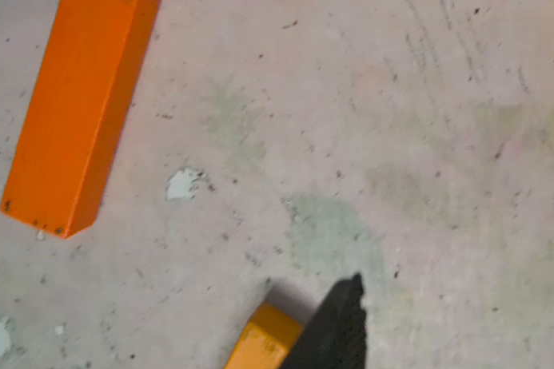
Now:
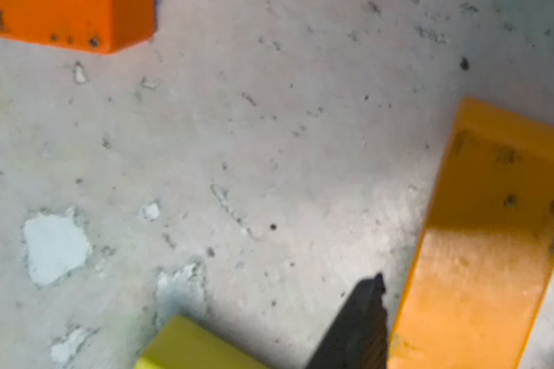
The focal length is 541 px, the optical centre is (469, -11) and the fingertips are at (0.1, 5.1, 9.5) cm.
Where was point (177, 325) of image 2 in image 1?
out of view
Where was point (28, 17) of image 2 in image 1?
[24, 208]
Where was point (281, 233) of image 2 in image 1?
[136, 361]
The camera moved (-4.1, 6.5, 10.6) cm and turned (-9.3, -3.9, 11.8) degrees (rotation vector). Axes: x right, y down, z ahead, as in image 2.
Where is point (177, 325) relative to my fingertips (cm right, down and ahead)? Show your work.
In image 1: out of view, so can't triangulate
Depth ≈ 13.3 cm
Right of the camera ≈ -7.2 cm
Down from the camera ≈ 7.7 cm
Offset = (right, down, depth) - fingertips = (-7.2, 7.7, 13.3) - (0.1, 5.1, 9.5) = (-7.3, 2.6, 3.8) cm
If I closed now, would that point be between the fingertips? no
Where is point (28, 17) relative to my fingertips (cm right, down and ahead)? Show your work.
In image 1: (24, 208)
Lens distortion: small, but non-square pixels can throw off triangulation
Depth ≈ 11.1 cm
Right of the camera = (x - centre x) × depth / focal length = (28 - 469) × 11.1 / 541 = -9.0 cm
Down from the camera = (y - centre y) × depth / focal length = (17 - (-11)) × 11.1 / 541 = 0.6 cm
Offset = (right, down, depth) - fingertips = (-9.0, 0.6, 11.1) - (0.1, 5.1, 9.5) = (-9.1, -4.5, 1.6) cm
If I closed now, would that point be between the fingertips? no
